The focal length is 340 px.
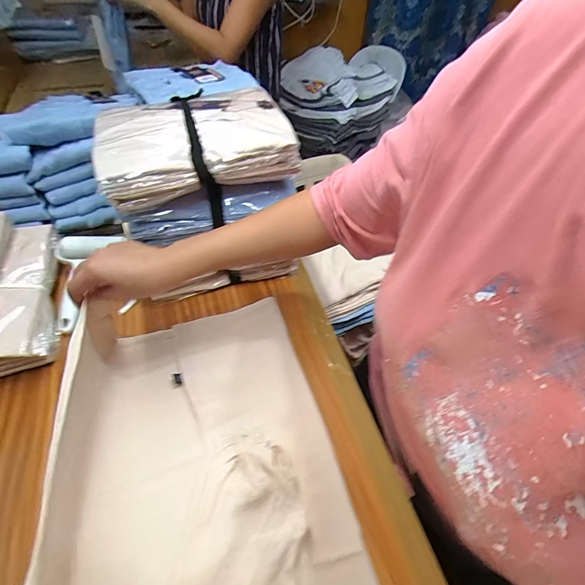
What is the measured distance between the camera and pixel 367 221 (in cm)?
35.7

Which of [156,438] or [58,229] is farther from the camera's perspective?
[58,229]

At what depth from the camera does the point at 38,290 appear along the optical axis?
522mm

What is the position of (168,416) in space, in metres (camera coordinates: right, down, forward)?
(-0.168, 0.168, 0.457)

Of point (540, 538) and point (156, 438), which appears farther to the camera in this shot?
point (156, 438)

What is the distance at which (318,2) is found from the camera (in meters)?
1.739

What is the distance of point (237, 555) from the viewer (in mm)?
353

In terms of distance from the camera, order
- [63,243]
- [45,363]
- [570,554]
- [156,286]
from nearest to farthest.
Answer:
[570,554] < [156,286] < [45,363] < [63,243]

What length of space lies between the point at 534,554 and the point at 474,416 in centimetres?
7.3

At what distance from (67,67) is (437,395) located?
143.2 centimetres

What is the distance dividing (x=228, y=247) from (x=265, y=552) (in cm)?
33.1

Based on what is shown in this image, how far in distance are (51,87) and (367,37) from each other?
189.4 cm

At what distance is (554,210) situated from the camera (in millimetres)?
173

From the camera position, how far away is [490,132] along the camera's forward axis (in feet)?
0.672

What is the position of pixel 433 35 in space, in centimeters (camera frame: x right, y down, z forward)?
(94.5, -172.4, 225.6)

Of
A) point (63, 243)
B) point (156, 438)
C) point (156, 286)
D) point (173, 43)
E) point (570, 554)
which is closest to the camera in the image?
point (570, 554)

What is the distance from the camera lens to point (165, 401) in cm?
46.8

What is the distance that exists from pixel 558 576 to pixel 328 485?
0.888ft

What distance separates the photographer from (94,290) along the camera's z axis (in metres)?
0.389

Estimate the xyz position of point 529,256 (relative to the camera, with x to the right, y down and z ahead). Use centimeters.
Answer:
(13.3, -2.0, 18.8)

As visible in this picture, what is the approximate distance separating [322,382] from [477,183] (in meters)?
0.359

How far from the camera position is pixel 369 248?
0.403 metres

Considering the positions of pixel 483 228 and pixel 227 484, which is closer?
pixel 483 228
